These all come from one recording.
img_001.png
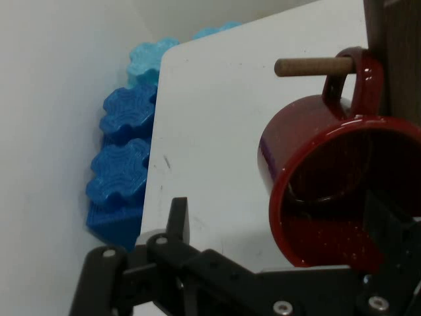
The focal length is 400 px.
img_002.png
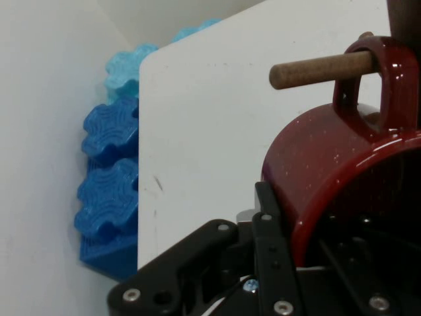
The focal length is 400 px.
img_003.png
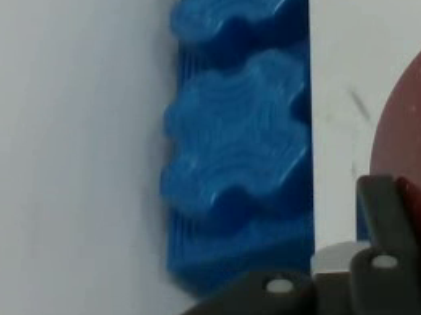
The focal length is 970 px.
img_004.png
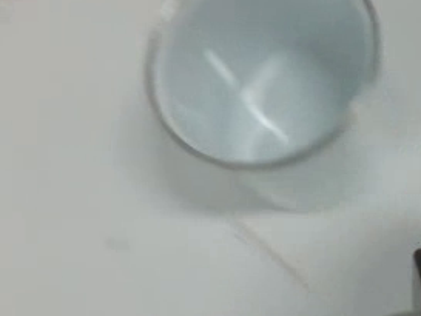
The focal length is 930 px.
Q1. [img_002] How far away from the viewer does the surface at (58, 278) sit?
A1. Roughly 589 mm from the viewpoint.

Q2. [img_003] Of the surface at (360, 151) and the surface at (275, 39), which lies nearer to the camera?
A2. The surface at (360, 151) is closer to the camera.

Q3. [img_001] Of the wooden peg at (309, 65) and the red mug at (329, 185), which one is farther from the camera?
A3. The more distant is the red mug.

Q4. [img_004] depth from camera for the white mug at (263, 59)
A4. Approximately 423 mm.

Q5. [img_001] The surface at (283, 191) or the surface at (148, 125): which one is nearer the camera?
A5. The surface at (283, 191), I think.

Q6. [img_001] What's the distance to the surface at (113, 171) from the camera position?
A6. About 679 mm from the camera.

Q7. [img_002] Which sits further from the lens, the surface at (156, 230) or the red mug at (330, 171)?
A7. The surface at (156, 230).

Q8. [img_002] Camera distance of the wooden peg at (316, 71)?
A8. Maybe 156 mm.

